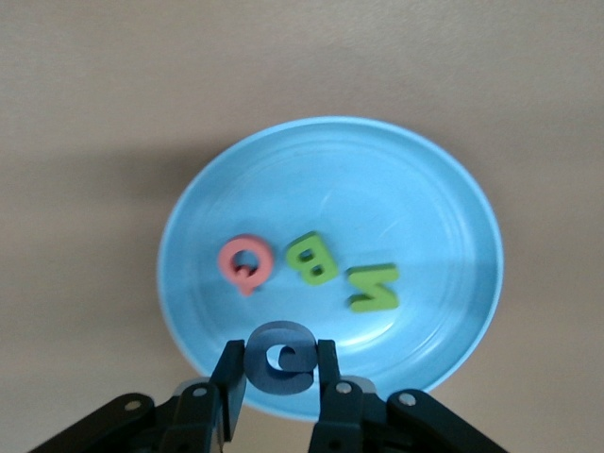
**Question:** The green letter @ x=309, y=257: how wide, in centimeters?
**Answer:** around 2.3 cm

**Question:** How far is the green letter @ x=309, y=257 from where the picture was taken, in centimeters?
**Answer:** around 22.3 cm

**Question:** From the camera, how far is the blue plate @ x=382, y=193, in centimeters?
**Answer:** around 21.3 cm

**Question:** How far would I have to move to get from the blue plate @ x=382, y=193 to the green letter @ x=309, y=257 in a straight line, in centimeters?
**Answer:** around 5.8 cm

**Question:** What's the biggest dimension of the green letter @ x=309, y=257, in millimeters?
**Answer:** around 32 mm

